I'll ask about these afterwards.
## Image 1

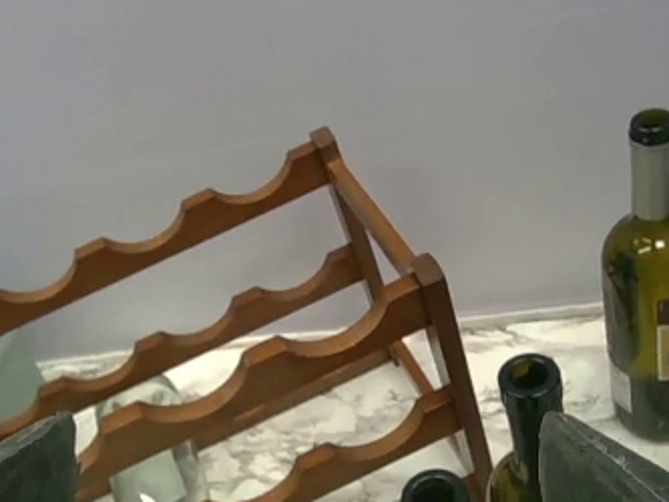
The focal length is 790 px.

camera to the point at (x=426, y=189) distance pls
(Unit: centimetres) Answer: About 74.6 cm from the camera.
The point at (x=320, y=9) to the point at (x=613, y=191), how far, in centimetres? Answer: Best guess: 30.4 cm.
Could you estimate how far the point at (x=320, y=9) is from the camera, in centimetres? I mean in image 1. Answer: The depth is 65.4 cm.
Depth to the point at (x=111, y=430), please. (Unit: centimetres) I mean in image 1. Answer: That's 47.0 cm.
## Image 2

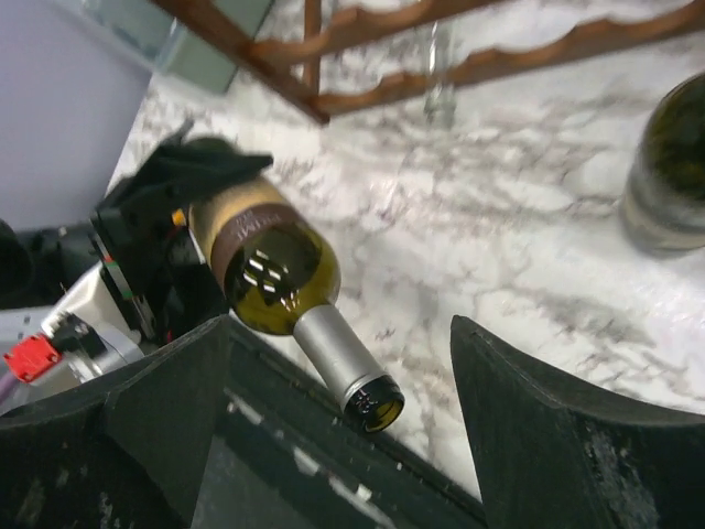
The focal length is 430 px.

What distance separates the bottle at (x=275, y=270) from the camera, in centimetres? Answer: About 24.9 cm.
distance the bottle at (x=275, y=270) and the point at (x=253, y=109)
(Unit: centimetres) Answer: 43.9 cm or so.
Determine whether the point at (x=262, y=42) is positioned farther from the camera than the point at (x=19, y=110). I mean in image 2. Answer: no
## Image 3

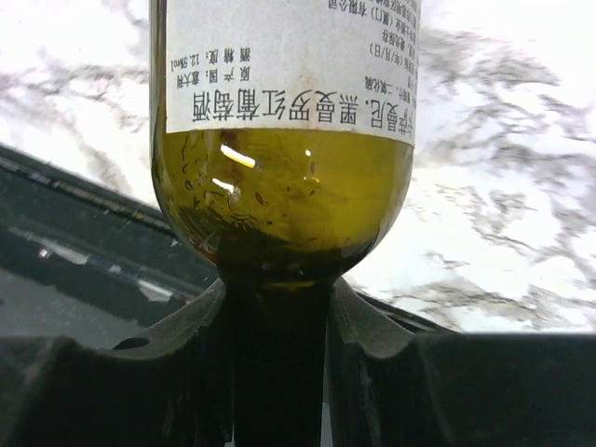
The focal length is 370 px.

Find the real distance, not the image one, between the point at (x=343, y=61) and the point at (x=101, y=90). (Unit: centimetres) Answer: Best guess: 28.4 cm.
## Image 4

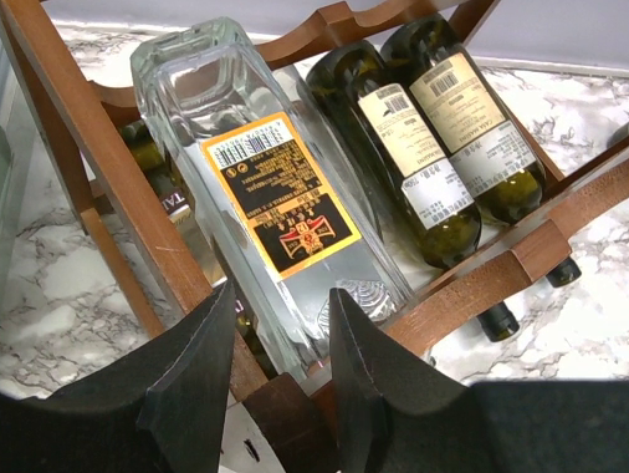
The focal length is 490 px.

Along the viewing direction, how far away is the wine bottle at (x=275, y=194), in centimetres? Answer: Its depth is about 20.2 cm.
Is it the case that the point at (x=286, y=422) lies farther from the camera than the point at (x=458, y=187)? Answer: no
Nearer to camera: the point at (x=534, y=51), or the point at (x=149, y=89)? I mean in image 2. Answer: The closer one is the point at (x=534, y=51).
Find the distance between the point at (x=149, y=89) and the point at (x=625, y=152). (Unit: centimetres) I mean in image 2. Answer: My estimate is 71.7 cm.
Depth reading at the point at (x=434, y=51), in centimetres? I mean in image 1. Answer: Maybe 66.1 cm.
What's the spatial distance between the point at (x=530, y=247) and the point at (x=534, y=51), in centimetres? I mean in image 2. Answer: I'd say 19.2 cm.
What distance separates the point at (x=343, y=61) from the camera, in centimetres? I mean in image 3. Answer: 9.2 cm.
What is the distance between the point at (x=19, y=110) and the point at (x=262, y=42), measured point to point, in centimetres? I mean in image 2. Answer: That's roughly 46.6 cm.
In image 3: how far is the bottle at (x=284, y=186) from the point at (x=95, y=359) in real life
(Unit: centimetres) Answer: Around 6.1 cm, point to point.
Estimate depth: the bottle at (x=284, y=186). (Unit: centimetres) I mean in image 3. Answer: The camera is 9.4 cm from the bottle at (x=284, y=186).
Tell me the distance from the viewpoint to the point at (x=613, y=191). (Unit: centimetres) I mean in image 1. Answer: 71.6 cm.
